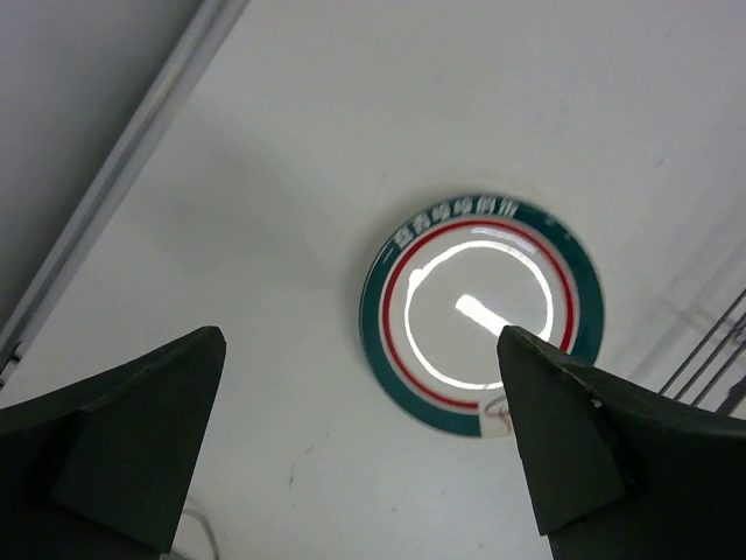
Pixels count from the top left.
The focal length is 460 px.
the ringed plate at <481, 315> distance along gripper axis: 141 millimetres
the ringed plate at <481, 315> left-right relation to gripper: right
